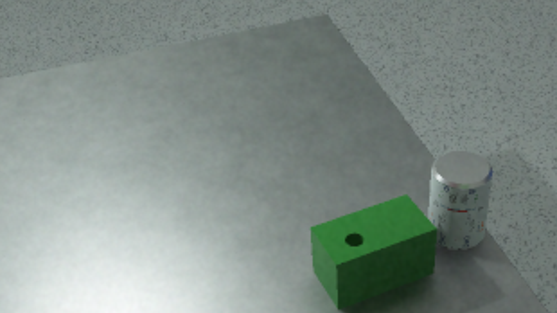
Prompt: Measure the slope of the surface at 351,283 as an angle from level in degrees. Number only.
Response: 90

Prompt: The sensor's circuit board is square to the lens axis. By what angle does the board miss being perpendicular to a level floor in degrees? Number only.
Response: 37

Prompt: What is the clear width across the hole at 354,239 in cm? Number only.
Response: 2.3

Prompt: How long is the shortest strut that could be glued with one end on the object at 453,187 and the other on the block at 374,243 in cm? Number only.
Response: 2.8

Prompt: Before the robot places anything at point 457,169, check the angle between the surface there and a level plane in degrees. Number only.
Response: 0

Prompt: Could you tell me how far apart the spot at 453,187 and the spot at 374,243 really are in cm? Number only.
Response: 11.9

